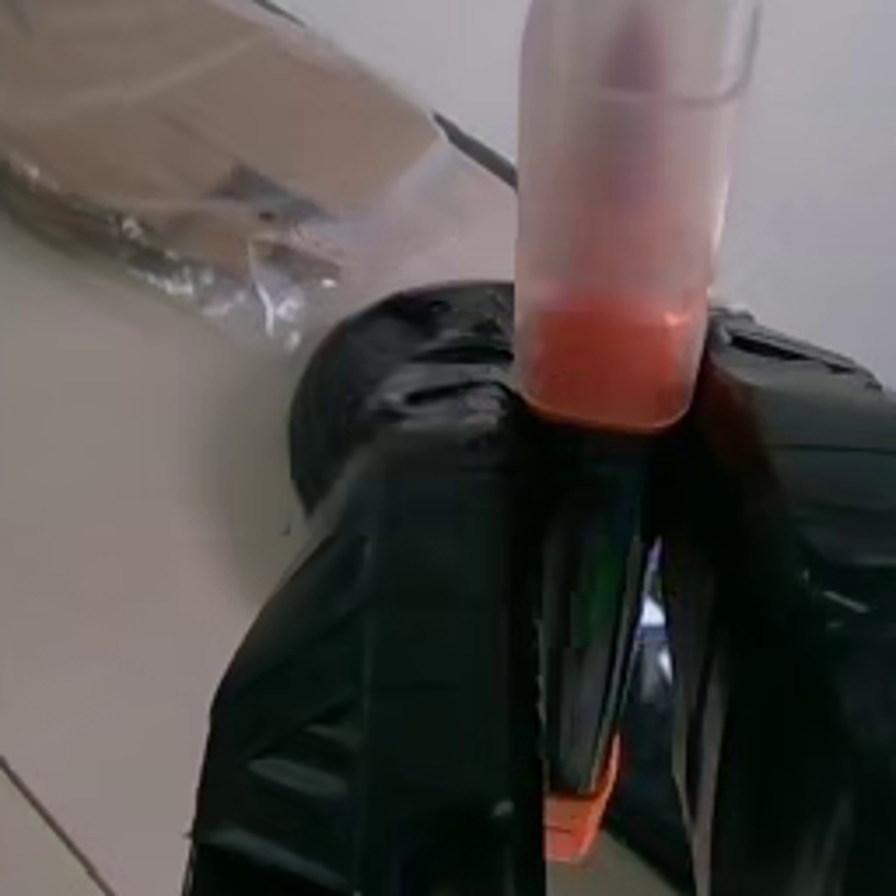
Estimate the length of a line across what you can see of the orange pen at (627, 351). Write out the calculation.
Actual size: about 1.1 cm
Endpoints: (515, 338), (695, 360)
Size in the image = sqrt((695 - 515)^2 + (360 - 338)^2) = 181 px
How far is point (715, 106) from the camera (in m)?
0.076
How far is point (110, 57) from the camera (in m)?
0.549
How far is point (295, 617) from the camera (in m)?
0.066
